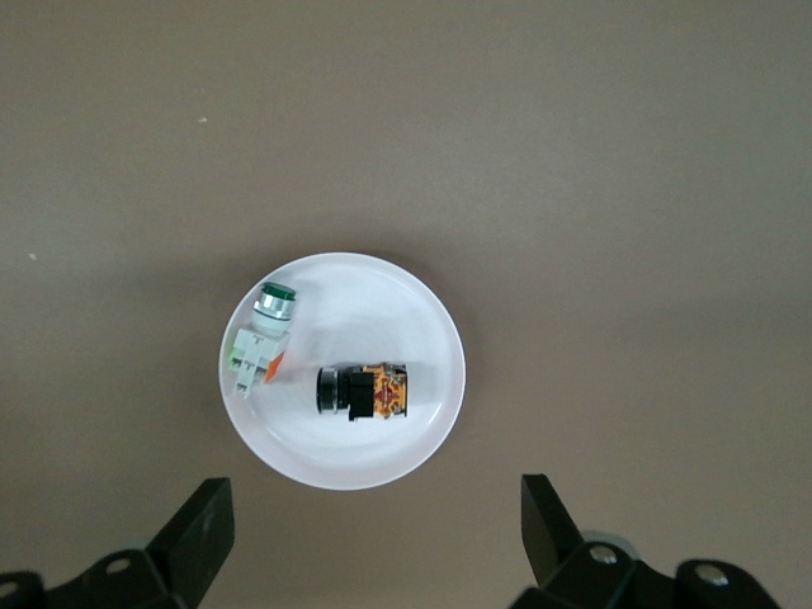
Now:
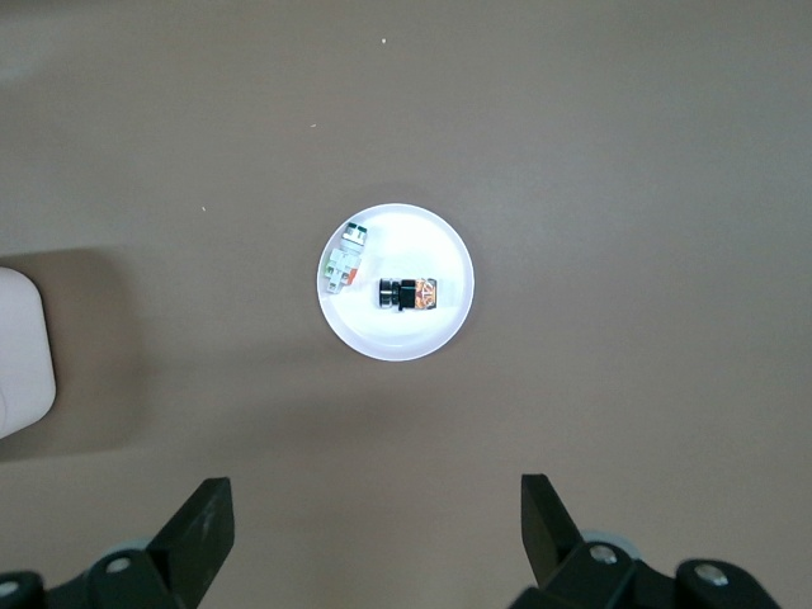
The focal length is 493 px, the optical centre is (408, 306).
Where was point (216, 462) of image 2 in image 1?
out of view
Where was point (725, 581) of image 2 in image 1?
on the gripper
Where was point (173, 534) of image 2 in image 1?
on the gripper
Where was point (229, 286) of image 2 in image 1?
[85, 383]
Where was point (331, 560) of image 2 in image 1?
out of view
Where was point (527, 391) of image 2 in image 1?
hidden
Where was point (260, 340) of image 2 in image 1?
[144, 461]
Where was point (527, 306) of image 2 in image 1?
[546, 395]
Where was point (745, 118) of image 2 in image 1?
out of view
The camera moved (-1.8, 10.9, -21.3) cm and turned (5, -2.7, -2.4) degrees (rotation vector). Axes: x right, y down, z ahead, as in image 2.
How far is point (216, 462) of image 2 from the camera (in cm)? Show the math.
In image 1: out of view, so can't triangulate
Depth by eye ~ 61.5 cm
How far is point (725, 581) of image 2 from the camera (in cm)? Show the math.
In image 1: it moves with the camera, so can't triangulate
Depth by eye ~ 9.2 cm
